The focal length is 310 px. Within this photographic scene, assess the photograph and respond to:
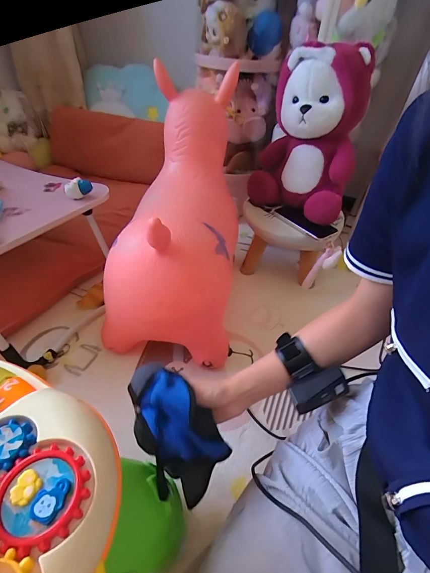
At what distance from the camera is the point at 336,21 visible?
0.682 metres

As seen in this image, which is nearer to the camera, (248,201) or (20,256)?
(20,256)

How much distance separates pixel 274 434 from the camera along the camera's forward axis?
1.859 ft

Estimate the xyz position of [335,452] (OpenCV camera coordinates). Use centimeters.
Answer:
(13.6, 18.8, 35.1)

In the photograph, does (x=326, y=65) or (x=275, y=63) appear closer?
(x=326, y=65)

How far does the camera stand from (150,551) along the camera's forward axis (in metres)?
0.339

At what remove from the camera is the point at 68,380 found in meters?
0.615

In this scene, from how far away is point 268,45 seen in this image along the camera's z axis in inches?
32.31

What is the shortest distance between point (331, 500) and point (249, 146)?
37.10 inches

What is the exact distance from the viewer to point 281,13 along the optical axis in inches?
31.00

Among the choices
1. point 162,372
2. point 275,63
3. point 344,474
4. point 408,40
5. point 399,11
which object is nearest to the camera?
point 344,474

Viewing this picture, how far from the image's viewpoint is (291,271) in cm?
91.0

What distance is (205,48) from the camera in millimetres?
895

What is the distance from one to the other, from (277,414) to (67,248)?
0.582 m

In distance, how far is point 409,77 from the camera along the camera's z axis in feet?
2.806

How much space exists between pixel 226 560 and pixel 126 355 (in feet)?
1.381

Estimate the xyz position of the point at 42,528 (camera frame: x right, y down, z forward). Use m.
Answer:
(-0.116, 0.163, 0.208)

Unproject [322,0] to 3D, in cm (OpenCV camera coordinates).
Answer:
(23.7, -63.0, 68.3)

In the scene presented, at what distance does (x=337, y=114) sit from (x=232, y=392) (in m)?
0.610

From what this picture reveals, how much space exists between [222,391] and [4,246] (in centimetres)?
43.5

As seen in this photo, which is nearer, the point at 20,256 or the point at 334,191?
the point at 20,256

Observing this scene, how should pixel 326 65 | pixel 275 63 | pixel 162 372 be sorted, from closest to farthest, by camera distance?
pixel 162 372
pixel 326 65
pixel 275 63

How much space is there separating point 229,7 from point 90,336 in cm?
85.4
